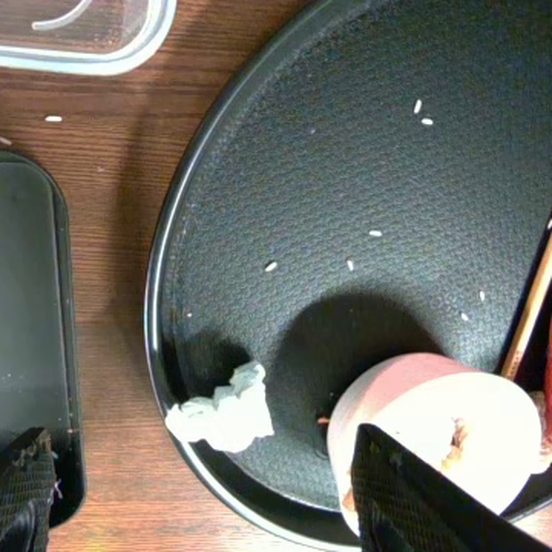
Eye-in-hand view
Would moving right or moving left take the gripper away from the black tray @ 316,163?
left
Toward the white tissue wad: must the black tray @ 316,163 shift left or right in the frame?
left
Should the gripper move down or up in the image to stay away from the black tray @ 316,163?
down
The white tissue wad stays where it is. Does the black tray @ 316,163 need to move up or down in the image to get there?
down
